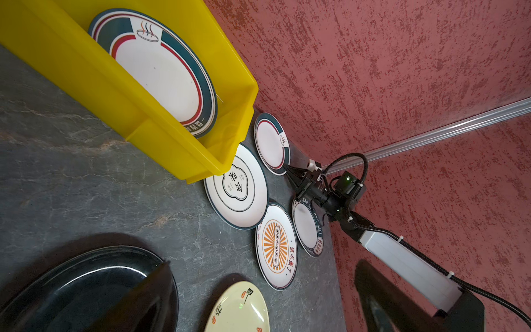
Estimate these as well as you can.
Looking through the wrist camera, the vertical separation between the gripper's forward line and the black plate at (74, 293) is 90 mm down.
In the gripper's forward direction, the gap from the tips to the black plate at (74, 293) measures 45 mm.
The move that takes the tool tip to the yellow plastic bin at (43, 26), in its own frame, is 186 mm left, 115 mm up and 133 mm forward.
